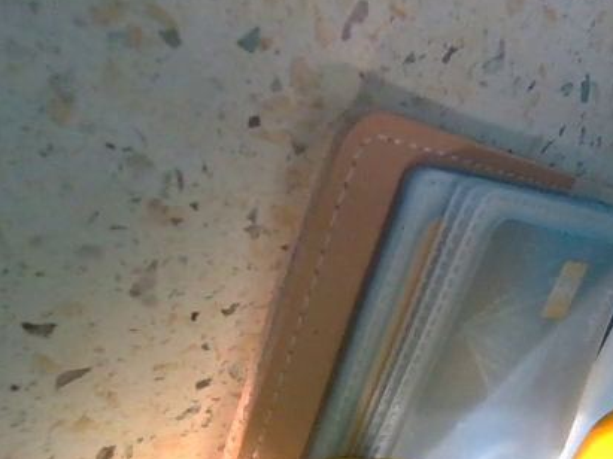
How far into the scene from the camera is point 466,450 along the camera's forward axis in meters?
0.102

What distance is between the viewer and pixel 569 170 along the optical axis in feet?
0.358

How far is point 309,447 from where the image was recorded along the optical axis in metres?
0.084

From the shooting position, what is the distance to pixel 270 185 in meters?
0.072

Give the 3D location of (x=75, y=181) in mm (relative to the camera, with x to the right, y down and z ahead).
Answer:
(-22, -5, 59)

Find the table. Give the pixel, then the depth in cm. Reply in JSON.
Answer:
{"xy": [75, 143], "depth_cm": 5.8}

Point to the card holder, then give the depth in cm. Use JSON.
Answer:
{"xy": [328, 294], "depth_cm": 7.7}

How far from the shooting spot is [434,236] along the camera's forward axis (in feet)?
0.255

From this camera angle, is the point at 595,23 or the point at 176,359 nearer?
the point at 176,359

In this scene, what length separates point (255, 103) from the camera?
67mm

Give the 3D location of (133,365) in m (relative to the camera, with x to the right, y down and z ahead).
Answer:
(-0.021, 0.017, 0.071)

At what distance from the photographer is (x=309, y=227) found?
0.241 feet

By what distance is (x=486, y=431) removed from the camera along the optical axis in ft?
0.340

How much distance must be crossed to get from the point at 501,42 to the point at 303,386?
5.8 centimetres

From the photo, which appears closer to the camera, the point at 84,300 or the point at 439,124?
the point at 84,300

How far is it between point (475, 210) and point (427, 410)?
3.4cm

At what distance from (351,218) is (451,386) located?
0.037 m
